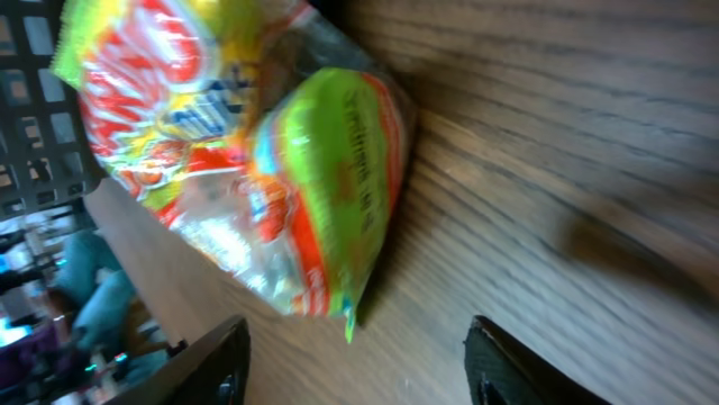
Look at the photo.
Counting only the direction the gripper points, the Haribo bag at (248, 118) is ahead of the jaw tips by 4.1 centimetres.
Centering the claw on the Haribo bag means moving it 3.3 centimetres left and 4.7 centimetres up.
